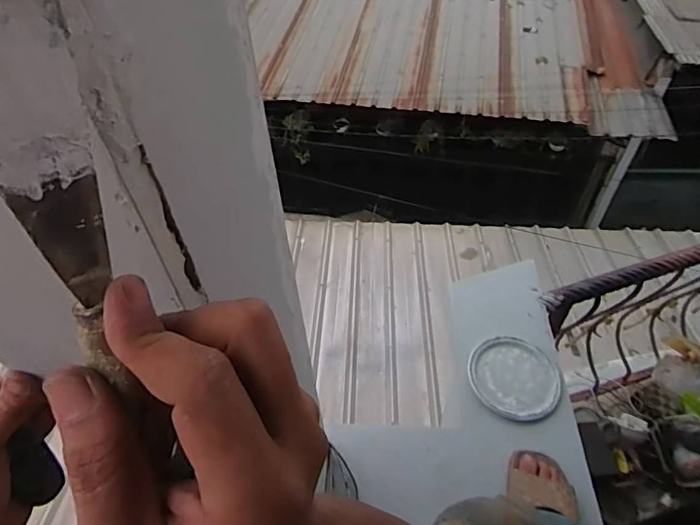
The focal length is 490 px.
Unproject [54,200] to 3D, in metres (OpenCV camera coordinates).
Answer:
(-0.084, -0.018, 0.139)

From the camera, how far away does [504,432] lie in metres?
0.98

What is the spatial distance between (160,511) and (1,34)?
14.1 centimetres

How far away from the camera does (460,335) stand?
1.10 metres

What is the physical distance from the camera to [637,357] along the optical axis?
2.10 metres

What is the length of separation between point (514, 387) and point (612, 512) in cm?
75.0

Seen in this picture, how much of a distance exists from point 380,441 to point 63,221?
0.95m

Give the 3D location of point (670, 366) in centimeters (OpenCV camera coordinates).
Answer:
(109.9, 35.2, 173.6)

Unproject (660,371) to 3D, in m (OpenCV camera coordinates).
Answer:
(0.989, 0.344, 1.613)

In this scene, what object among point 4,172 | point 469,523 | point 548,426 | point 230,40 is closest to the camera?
point 4,172

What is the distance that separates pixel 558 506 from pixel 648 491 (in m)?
0.83

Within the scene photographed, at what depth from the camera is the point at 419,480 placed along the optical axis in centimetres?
95.8

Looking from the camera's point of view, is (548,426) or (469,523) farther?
(548,426)

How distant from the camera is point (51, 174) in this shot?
0.14m

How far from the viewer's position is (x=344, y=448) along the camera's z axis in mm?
1032

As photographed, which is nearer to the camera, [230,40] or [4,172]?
[4,172]

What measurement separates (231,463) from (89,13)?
0.469 feet

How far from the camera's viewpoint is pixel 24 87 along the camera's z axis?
0.418ft

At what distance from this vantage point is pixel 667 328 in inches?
69.70

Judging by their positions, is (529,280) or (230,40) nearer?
(230,40)

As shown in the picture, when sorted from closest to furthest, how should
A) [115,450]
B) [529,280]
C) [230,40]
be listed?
[115,450], [230,40], [529,280]

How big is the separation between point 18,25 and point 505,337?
105.2cm

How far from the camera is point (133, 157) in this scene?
185mm
